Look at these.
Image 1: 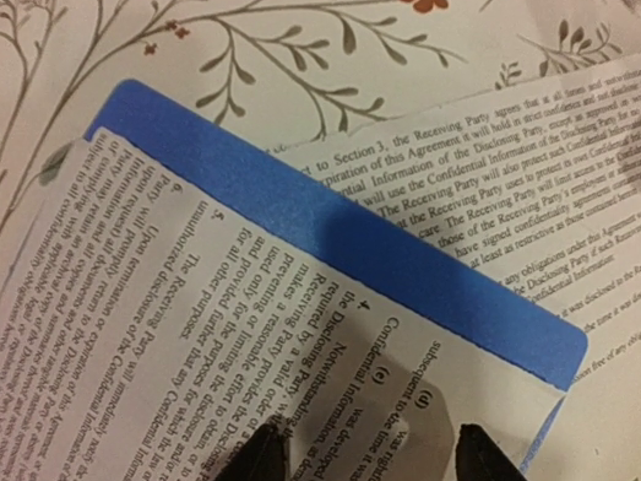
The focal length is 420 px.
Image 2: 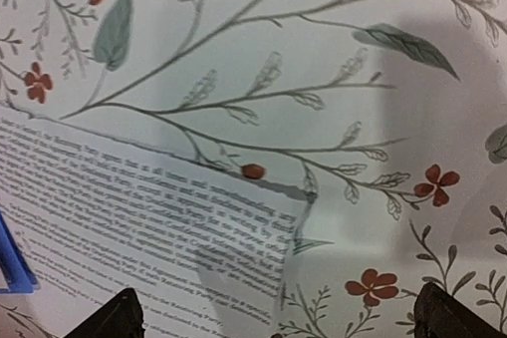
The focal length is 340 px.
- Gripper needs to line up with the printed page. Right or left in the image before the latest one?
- Right.
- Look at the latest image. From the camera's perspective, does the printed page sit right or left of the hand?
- Left.
